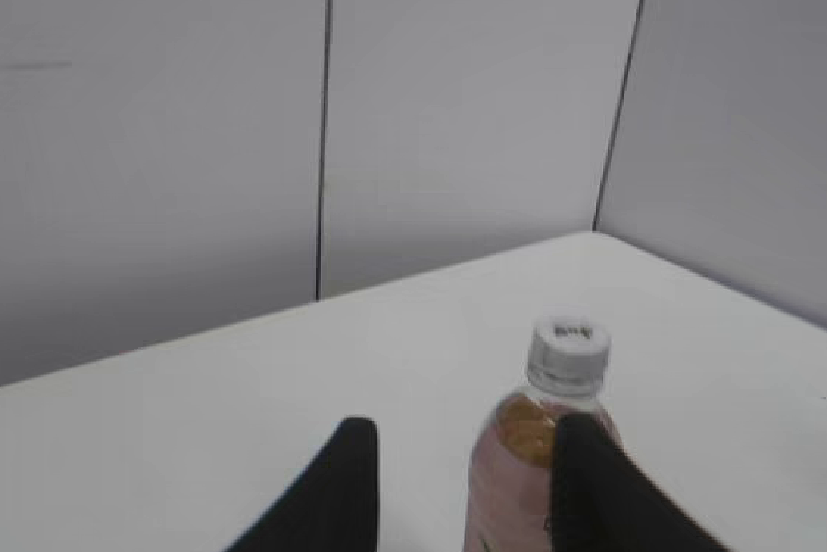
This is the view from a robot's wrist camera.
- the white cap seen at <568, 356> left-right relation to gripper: right
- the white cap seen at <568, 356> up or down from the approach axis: down
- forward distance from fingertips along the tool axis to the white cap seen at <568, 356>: 0.114 m
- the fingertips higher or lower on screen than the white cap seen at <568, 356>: lower
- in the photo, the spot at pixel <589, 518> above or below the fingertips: below
